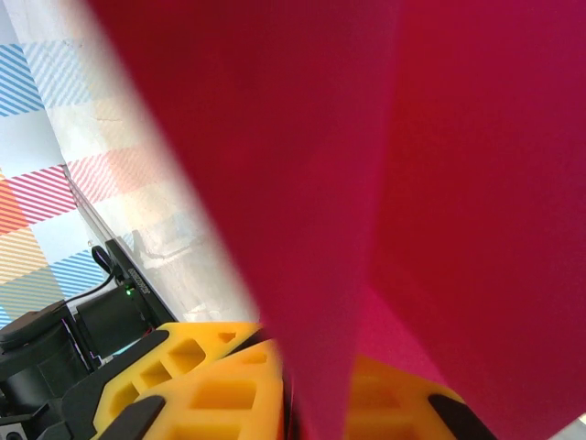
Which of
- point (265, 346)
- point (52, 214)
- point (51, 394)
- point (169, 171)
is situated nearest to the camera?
point (265, 346)

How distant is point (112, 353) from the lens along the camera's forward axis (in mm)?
368

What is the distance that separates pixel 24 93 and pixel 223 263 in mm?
491

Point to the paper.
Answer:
[366, 165]

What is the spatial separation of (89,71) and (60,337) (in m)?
0.234

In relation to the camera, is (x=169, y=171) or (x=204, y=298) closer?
(x=169, y=171)

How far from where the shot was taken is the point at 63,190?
0.586 meters

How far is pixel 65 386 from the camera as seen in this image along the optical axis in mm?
321

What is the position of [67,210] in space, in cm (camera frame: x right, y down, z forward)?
(-37.5, -1.9, 60.4)

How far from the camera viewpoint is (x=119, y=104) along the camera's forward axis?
0.222 metres

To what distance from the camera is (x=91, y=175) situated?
15.37 inches

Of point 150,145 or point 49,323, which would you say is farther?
point 49,323

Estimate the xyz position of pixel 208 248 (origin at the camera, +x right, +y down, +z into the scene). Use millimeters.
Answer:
(-44, 15, 196)

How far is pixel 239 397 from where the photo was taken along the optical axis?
70mm

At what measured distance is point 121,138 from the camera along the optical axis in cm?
24.7

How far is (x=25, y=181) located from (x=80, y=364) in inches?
13.82

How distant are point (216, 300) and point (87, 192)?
0.333 meters

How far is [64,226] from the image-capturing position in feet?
2.013
